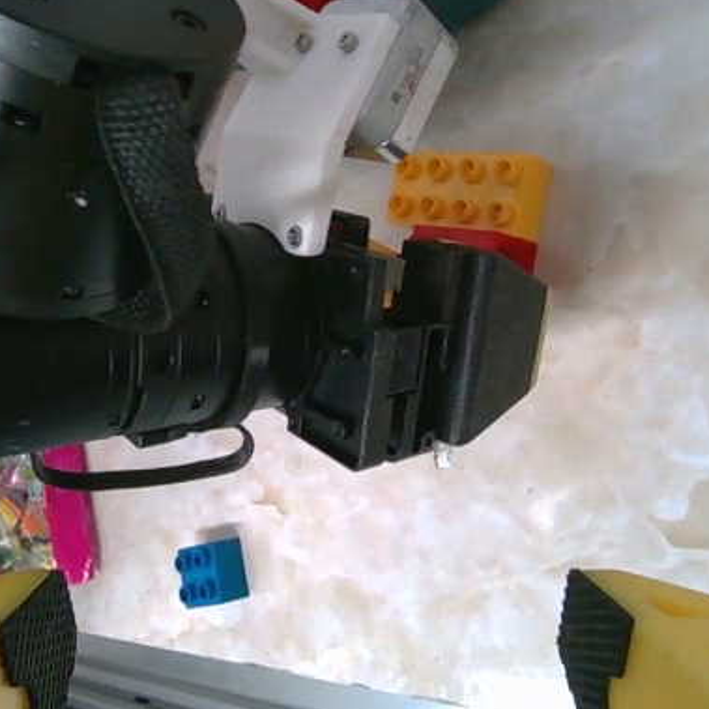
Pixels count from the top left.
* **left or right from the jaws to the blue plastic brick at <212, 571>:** Left
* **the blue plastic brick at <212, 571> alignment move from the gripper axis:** 53 mm to the left; 209 mm down
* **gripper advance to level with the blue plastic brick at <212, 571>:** 222 mm
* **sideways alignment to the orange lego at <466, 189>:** 60 mm to the right
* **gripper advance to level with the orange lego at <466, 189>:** 217 mm
